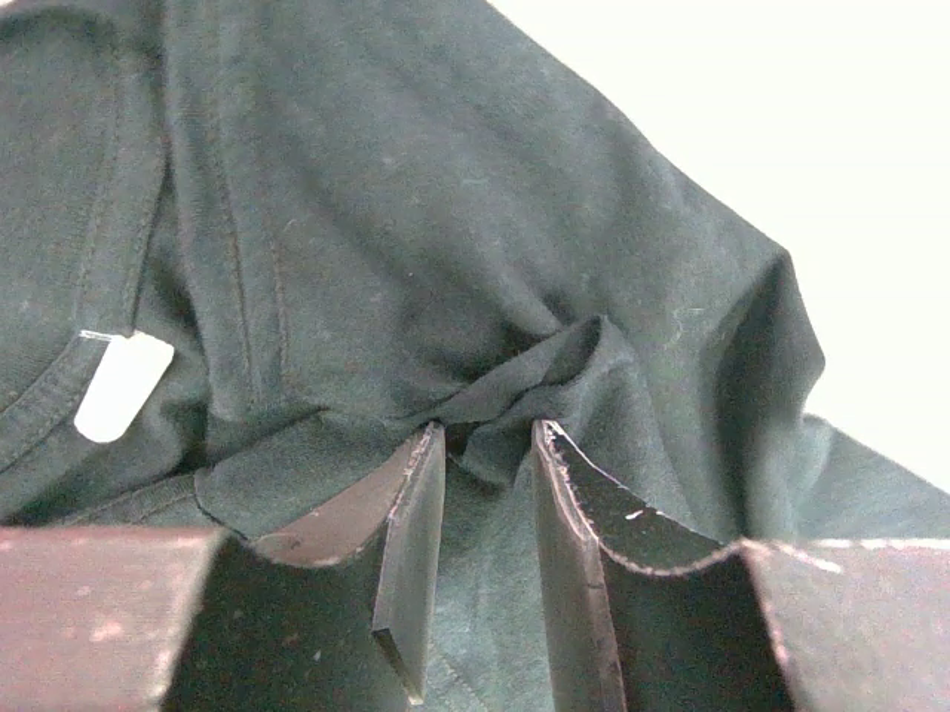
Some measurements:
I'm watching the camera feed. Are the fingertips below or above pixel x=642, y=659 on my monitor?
above
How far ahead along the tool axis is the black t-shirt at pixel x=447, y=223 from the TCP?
25 mm
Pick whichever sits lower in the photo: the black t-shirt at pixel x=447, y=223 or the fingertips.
the fingertips
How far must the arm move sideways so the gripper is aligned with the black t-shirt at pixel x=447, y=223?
left by 9 mm
